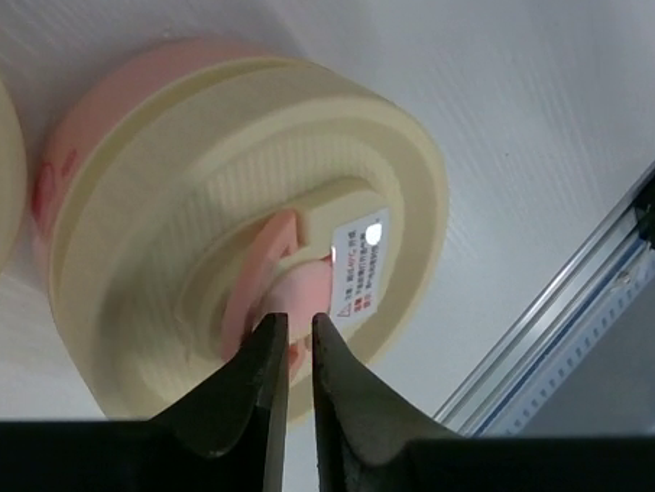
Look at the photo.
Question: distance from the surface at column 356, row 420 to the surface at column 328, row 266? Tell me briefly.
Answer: Close to 0.079 meters.

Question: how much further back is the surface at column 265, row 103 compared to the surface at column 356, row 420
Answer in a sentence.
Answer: The gap is 0.047 meters.

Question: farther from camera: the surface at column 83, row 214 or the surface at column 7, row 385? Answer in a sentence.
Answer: The surface at column 7, row 385 is further away.

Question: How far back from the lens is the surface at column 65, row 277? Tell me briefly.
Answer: 0.128 meters.

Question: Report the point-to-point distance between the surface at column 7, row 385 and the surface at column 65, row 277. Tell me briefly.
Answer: About 0.088 meters apart.

